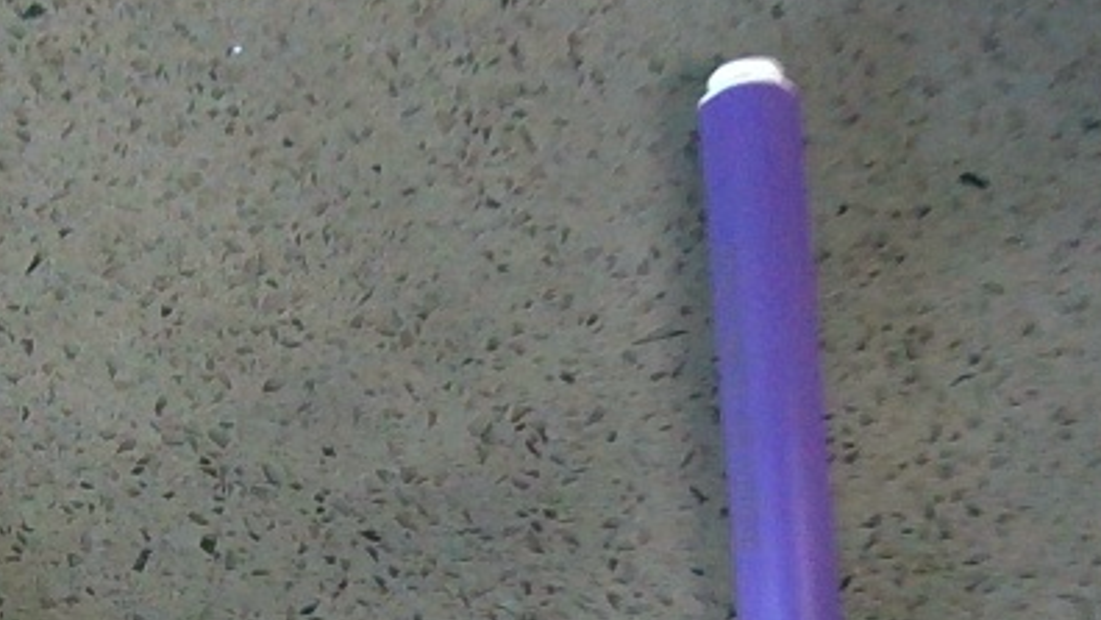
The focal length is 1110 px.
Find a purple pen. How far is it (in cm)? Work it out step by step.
Pixel: (754, 148)
Opposite edges: (732, 511), (829, 504)
Apparent size = sqrt((829 - 732)^2 + (511 - 504)^2) = 97 px
Physical size ≈ 1.4 cm
Depth = focal length * physical size / apparent size = 1110 * 1.4 / 97 = 16.0 cm
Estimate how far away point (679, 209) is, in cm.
17.6
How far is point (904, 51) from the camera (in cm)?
17.7
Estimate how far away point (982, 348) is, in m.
0.172
